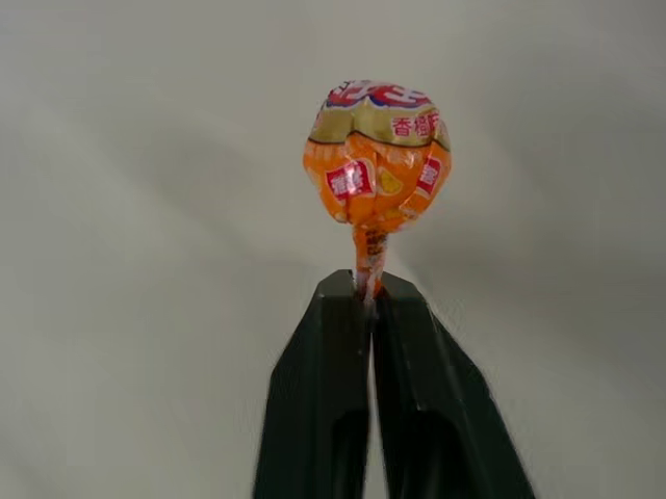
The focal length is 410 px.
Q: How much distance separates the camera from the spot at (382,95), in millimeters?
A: Roughly 82 millimeters
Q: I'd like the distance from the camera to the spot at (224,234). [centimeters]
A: Roughly 13.8 centimeters
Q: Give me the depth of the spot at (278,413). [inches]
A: Roughly 2.4 inches
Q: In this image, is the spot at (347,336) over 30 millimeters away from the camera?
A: Yes
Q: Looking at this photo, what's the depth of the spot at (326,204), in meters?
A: Roughly 0.083 meters
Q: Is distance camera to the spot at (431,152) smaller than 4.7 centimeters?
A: No
